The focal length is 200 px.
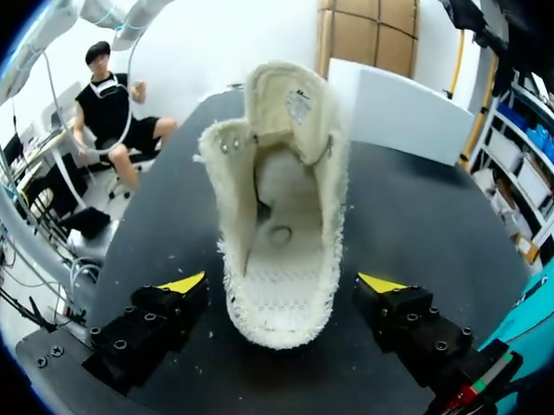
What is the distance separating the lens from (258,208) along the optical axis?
0.20 meters

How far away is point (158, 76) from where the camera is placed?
1145mm

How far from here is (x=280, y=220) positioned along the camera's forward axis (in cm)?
18.7

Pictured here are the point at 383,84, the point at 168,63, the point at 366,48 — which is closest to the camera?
the point at 383,84

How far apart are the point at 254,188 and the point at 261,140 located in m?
0.05

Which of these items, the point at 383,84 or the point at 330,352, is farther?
the point at 383,84

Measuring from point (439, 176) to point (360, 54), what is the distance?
1.28m

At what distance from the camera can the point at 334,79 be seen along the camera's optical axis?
446 mm

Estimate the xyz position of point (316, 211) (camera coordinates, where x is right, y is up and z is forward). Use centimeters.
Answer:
(3.9, -0.4, 19.5)

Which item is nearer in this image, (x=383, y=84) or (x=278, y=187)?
(x=278, y=187)

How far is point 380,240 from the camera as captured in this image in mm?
183

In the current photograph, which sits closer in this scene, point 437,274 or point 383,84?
point 437,274

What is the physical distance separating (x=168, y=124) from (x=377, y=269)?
1408 mm

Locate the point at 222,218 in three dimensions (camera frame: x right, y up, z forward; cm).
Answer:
(-3.5, -0.7, 12.2)

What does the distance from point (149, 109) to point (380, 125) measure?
1.84 metres

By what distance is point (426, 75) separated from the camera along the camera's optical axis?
1031mm

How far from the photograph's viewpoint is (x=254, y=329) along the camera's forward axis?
8.9 centimetres

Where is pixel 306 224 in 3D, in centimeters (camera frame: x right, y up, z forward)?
(2.8, -1.6, 18.4)

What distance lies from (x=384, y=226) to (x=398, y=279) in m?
0.07

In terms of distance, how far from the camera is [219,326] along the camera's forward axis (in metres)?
0.12

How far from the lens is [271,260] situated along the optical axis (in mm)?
156

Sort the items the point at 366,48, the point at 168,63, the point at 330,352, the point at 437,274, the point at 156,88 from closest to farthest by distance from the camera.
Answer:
1. the point at 330,352
2. the point at 437,274
3. the point at 366,48
4. the point at 168,63
5. the point at 156,88
